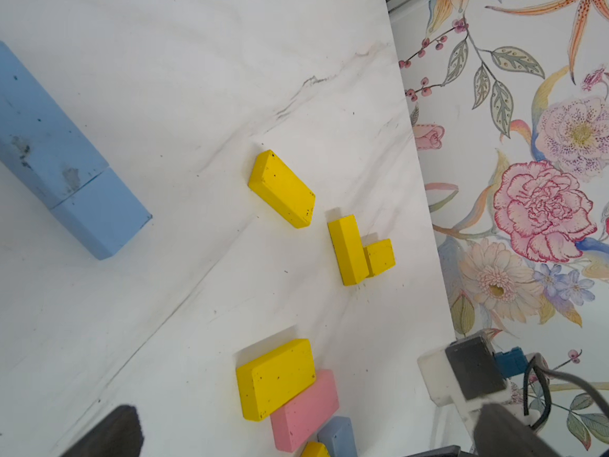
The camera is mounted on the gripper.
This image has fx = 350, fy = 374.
Q1. To bring the light blue block at 103,215 to the small blue block at 334,436, should the robot move it toward the left or the right side of the image?
[A] left
[B] right
A1. [B] right

Q2. Pretend the robot grabs the yellow block at 274,183 and brings it to the light blue block at 103,215. Does the gripper carry it left or right in the frame?
[A] right
[B] left
A2. [B] left

Q3. in the photo, does the light blue block at 103,215 have to go down or up to get to the small blue block at 334,436?
[A] up
[B] down
A3. [B] down

